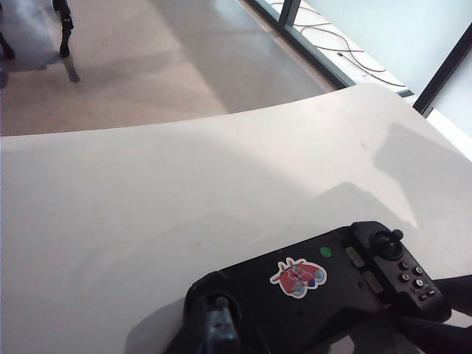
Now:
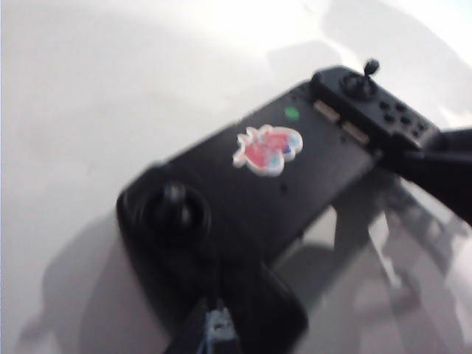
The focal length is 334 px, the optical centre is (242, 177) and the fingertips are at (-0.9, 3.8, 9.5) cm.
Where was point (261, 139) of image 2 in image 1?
[295, 270]
